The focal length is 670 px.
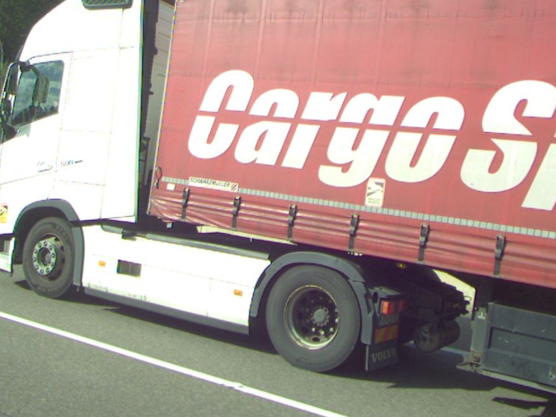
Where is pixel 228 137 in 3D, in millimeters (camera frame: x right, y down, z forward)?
(-526, -716, 7023)

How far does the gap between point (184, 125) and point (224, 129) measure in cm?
56

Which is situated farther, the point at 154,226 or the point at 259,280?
the point at 154,226

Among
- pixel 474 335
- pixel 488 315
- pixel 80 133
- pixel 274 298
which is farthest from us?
pixel 80 133

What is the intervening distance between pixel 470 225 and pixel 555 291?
85 cm

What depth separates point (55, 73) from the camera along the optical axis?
789 centimetres

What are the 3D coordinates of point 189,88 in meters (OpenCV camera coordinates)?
(-0.98, -1.26, 7.36)

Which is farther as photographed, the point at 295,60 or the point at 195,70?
the point at 195,70

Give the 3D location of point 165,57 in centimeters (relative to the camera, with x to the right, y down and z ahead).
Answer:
(-129, -165, 761)

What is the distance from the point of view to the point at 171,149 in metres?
7.46

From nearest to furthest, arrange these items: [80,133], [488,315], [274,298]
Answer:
[488,315] → [274,298] → [80,133]

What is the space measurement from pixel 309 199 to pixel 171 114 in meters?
2.01

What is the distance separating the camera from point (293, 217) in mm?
6575

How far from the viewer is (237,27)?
23.1 ft

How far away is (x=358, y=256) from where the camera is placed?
698cm

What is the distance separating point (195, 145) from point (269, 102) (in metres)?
0.99

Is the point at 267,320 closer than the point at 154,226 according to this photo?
Yes

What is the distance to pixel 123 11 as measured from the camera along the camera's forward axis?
800 cm

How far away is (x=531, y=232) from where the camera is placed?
5.52 m

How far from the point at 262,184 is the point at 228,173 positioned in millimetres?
427

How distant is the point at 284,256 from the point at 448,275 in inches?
76.2

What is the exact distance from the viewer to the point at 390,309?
632 cm

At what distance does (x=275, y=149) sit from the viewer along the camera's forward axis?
6.73 meters
